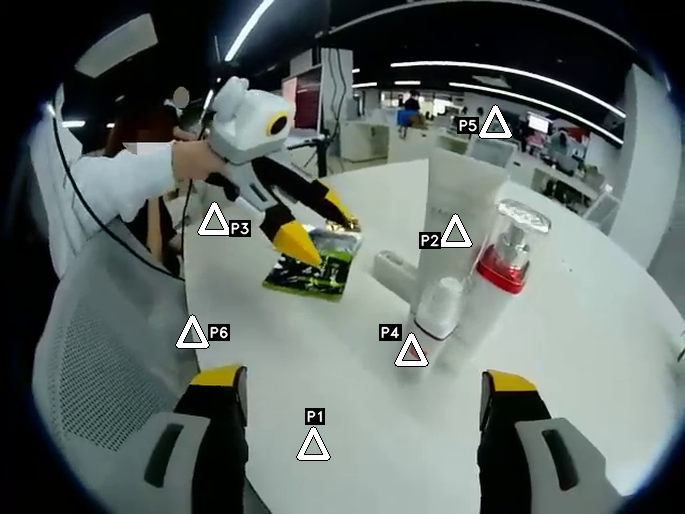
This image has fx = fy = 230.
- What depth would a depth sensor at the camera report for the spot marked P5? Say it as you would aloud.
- Three hundred thirty-eight centimetres
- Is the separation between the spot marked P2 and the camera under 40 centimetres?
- Yes
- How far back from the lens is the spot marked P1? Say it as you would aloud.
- Fifteen centimetres
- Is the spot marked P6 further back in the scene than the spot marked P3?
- No
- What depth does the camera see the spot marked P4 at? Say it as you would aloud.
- Eighteen centimetres
